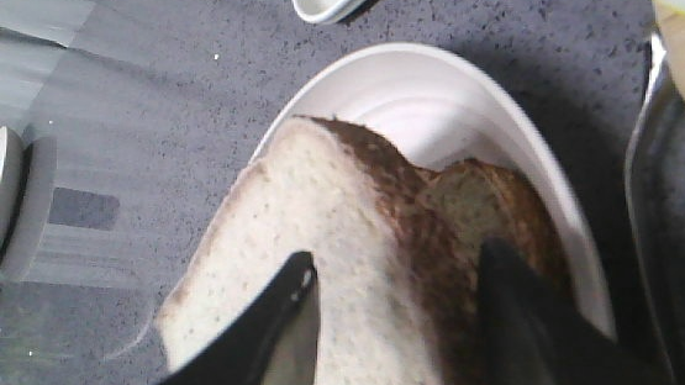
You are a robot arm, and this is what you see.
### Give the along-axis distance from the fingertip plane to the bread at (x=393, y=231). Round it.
Moving straight along its axis, the tool tip reaches the level of the bread at (x=393, y=231) after 0.01 m.

